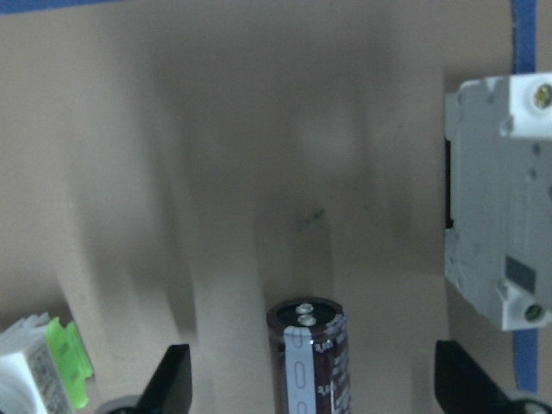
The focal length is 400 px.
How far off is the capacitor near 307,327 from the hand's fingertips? 28 mm.
